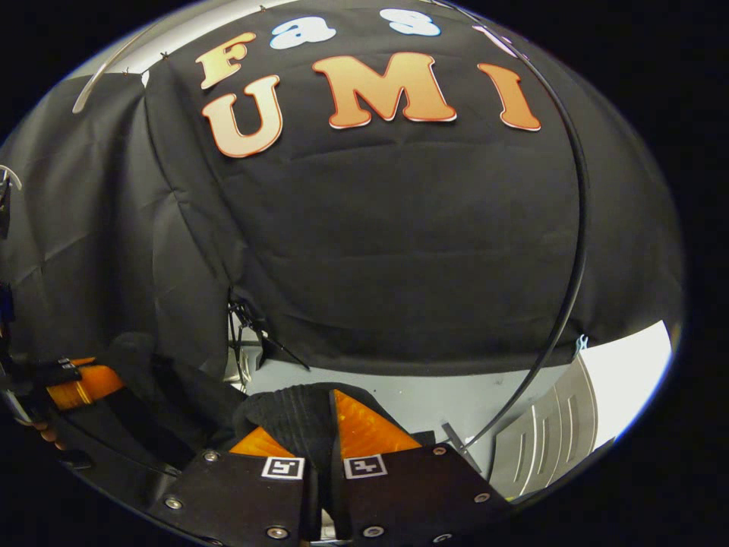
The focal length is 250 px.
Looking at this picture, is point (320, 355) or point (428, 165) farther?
point (320, 355)

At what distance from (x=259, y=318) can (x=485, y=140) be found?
121.2 cm

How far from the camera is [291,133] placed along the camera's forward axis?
61.6 cm

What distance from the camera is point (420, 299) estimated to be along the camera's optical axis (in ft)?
2.90

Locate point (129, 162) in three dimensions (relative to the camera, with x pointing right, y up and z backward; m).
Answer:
(-0.793, 0.476, -0.453)

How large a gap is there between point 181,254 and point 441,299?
1015 millimetres

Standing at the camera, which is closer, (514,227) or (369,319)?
(514,227)

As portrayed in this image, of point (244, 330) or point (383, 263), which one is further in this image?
point (244, 330)

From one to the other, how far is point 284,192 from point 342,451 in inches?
31.44

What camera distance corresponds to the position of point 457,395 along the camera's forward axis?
38.49 inches

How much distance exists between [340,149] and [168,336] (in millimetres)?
1043

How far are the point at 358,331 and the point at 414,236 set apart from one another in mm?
511

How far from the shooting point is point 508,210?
0.67 meters

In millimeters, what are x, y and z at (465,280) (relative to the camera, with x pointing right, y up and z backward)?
(366, -27, -818)

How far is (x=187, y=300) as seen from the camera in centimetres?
78.4

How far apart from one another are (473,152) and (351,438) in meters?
0.79

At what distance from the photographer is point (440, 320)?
3.027 feet

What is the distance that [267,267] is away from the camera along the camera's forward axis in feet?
2.94

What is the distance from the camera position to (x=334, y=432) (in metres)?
0.09

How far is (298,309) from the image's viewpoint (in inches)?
38.78

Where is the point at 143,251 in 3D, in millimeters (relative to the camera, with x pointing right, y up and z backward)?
(-801, 101, -617)
